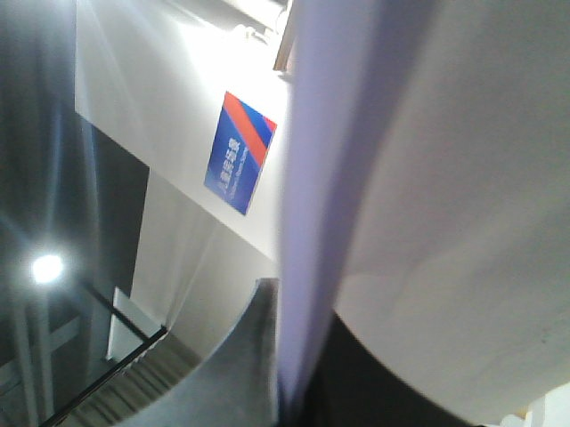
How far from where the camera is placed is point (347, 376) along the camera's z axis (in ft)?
0.250

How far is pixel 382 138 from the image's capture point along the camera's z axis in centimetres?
24.5

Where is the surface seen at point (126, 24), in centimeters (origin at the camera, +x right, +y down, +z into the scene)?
(-67.0, -75.6, 189.8)

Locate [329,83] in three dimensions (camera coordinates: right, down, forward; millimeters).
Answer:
(23, -59, 219)

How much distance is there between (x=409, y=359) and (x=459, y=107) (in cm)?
23.4

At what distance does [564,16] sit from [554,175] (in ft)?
0.210

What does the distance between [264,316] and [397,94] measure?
0.422ft

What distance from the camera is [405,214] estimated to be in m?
0.284

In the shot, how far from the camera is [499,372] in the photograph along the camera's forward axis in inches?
13.73

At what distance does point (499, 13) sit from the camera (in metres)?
0.163

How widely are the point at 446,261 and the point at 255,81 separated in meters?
1.636

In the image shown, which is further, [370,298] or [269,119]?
[269,119]

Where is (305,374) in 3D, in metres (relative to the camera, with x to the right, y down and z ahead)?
(0.004, 0.031, 0.078)

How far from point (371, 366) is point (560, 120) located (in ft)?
0.473

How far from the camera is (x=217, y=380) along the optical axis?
0.077 meters

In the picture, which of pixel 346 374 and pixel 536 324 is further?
pixel 536 324

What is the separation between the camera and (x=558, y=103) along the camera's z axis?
0.561 feet

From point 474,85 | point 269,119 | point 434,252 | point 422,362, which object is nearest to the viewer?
point 474,85

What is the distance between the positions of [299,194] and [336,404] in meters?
0.162

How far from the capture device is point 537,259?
8.06 inches

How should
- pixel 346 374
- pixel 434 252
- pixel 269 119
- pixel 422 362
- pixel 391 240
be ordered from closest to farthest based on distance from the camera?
pixel 346 374
pixel 434 252
pixel 391 240
pixel 422 362
pixel 269 119

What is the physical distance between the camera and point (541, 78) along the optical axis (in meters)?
0.166

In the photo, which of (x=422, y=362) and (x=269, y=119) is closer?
(x=422, y=362)
